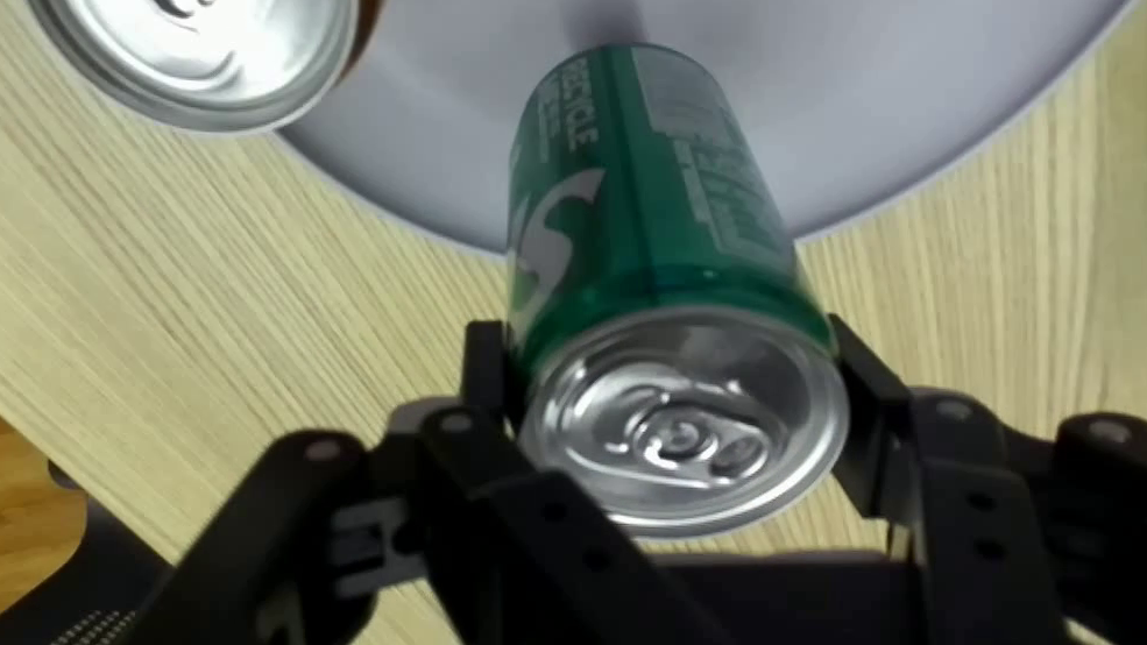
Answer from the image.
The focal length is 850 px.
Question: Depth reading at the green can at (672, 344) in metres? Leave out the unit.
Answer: 0.132

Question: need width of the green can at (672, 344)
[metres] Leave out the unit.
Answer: 0.050

